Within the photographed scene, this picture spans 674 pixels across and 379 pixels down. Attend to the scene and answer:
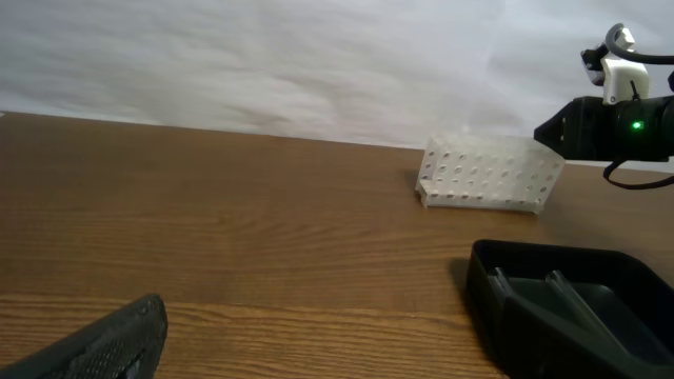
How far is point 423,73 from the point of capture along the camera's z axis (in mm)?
576

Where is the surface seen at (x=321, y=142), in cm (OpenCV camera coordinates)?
(-1.7, -8.7, 61.6)

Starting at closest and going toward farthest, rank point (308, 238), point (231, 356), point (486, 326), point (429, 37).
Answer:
point (231, 356)
point (486, 326)
point (308, 238)
point (429, 37)

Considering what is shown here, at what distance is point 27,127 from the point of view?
0.540 metres

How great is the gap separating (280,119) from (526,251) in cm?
43.6

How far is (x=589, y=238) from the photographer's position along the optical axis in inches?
17.89

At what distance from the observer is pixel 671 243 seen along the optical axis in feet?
1.536

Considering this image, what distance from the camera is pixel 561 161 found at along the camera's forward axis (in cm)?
44.9

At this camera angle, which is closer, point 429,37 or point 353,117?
point 429,37

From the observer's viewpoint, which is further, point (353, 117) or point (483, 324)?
point (353, 117)

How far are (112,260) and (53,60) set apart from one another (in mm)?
430

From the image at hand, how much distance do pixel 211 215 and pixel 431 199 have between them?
29.0cm

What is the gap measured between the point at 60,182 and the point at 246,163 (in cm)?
23.5

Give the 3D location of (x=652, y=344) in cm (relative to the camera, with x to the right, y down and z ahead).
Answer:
(29.5, 14.2, 31.2)

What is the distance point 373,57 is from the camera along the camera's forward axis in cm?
56.1

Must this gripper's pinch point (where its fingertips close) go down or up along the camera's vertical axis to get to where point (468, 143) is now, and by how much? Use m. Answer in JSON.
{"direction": "up", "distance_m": 0.098}

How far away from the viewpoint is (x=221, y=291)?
0.312 m

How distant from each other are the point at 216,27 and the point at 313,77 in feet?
0.553

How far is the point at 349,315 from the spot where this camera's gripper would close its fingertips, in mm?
221

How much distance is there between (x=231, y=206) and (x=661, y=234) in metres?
0.605

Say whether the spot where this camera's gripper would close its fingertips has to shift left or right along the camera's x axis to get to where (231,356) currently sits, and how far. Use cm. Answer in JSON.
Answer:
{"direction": "left", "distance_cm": 7.7}

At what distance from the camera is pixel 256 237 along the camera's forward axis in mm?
381

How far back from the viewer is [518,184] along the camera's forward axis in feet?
1.536

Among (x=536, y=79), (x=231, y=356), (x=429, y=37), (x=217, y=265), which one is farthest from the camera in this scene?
(x=536, y=79)

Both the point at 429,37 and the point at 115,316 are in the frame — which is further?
the point at 429,37

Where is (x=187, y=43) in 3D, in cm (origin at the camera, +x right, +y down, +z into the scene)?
(-22.9, -23.5, 54.2)

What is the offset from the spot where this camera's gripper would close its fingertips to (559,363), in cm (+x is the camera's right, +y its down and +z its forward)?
(4.7, 0.0, -2.7)
